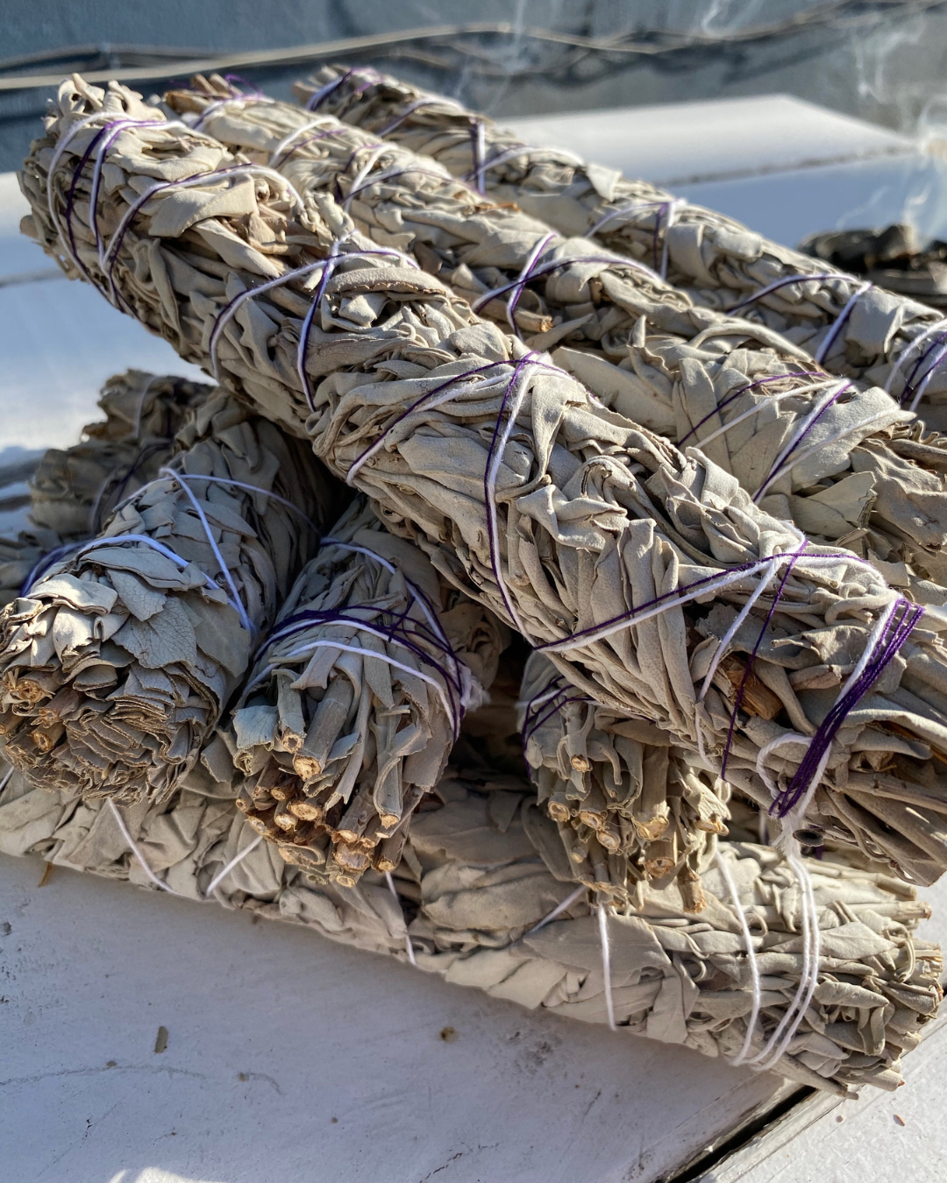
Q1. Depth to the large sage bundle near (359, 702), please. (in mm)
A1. 275 mm

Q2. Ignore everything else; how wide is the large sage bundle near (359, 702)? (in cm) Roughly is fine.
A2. 4 cm

